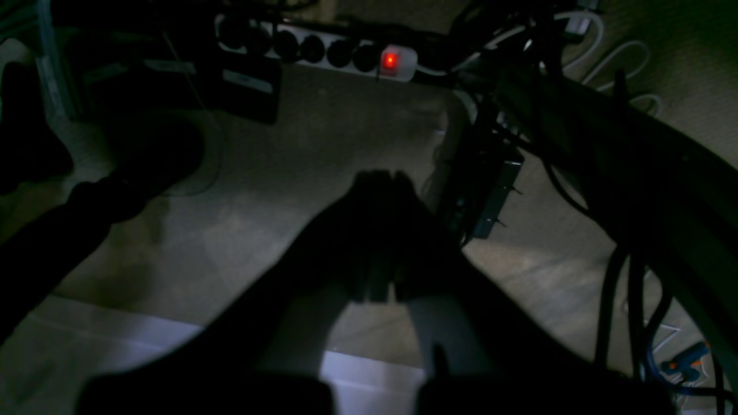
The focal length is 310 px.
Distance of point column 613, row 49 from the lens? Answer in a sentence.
The distance between the lens and point column 613, row 49 is 54.5 centimetres.
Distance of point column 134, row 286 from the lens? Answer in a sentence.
The distance between the lens and point column 134, row 286 is 99.1 centimetres.
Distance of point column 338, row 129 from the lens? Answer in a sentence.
The distance between the lens and point column 338, row 129 is 64.7 centimetres.
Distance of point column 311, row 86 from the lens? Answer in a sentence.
The distance between the lens and point column 311, row 86 is 60.6 centimetres.
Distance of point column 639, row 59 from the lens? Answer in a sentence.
The distance between the lens and point column 639, row 59 is 54.8 centimetres.
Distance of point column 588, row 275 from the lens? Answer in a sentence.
The distance between the lens and point column 588, row 275 is 81.0 centimetres.
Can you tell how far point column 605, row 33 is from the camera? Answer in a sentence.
Seen from the camera, point column 605, row 33 lies at a depth of 53.1 centimetres.
